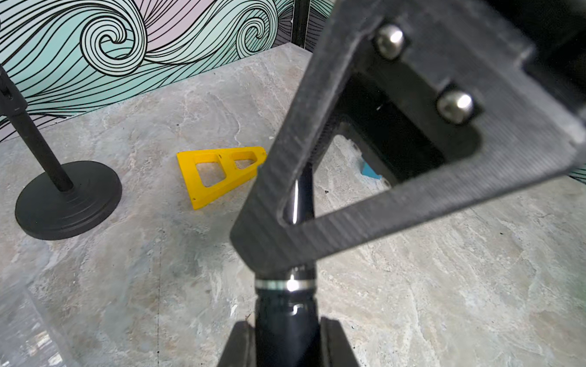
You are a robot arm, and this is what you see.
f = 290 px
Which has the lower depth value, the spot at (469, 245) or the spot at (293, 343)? The spot at (293, 343).
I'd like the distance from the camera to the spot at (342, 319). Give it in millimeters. 308 millimetres.
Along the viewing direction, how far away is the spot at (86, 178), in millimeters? 370 millimetres.
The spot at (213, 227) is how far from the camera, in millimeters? 365 millimetres.
